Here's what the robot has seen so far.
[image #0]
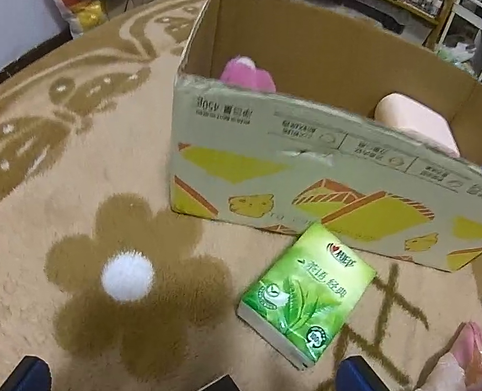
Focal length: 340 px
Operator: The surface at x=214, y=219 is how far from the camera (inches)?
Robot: 9.0
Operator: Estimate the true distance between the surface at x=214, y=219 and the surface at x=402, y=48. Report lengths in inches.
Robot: 8.4
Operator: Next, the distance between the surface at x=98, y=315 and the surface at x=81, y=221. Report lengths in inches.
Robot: 2.7
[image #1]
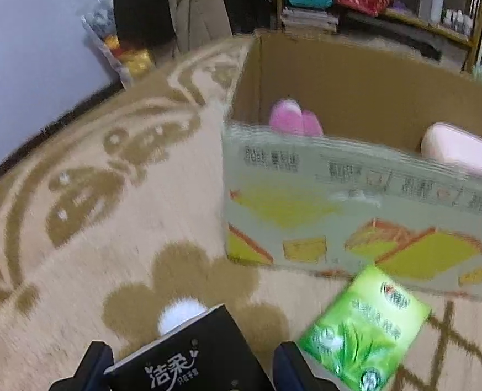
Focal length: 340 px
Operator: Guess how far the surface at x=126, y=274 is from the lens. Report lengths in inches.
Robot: 8.7
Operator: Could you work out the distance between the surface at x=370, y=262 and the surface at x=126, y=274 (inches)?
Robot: 6.4
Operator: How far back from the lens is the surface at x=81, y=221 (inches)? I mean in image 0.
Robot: 8.3
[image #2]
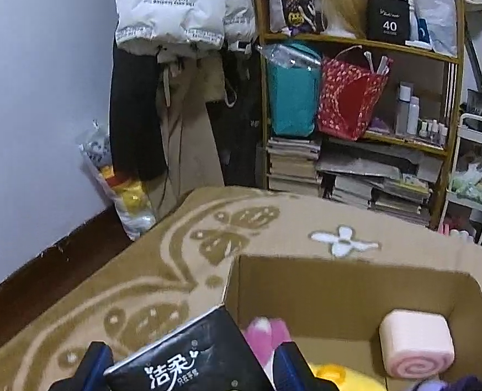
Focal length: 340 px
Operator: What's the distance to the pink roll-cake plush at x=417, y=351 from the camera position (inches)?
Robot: 10.4
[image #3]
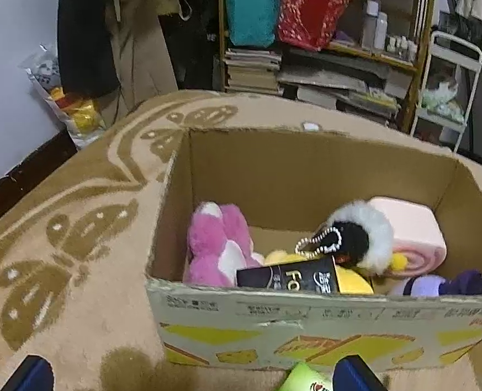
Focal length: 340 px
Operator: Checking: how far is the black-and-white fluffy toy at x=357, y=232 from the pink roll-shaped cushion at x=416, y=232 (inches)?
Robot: 2.6
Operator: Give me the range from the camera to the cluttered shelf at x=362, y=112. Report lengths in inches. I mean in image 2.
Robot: 40.8
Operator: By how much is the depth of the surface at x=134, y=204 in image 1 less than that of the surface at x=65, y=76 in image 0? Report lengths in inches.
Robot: 2.5
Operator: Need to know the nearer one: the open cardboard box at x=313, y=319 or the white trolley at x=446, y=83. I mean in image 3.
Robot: open cardboard box
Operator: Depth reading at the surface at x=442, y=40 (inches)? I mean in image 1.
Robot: 37.4
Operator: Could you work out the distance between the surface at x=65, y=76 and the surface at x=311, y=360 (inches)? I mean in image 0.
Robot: 14.3
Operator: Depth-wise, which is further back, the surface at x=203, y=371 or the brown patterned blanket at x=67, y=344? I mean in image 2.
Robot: brown patterned blanket at x=67, y=344
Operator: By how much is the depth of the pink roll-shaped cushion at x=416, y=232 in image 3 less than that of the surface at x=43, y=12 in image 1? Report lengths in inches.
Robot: 24.0
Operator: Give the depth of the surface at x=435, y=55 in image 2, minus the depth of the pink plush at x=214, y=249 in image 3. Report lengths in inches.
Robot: 27.1
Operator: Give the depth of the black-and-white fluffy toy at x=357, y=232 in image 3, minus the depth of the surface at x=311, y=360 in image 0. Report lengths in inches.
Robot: 3.1
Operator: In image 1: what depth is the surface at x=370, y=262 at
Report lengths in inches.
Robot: 8.1
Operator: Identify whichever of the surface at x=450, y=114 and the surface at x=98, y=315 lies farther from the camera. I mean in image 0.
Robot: surface at x=450, y=114
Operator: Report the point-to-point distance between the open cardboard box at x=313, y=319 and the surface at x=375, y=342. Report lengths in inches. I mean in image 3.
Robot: 2.3
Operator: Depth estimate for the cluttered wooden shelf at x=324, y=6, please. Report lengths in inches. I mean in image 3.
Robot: 35.5
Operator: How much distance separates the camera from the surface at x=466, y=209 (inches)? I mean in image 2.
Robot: 47.4
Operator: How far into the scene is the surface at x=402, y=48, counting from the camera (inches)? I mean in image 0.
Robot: 9.7
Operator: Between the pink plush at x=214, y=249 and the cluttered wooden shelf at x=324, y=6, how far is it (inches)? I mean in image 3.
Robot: 37.5
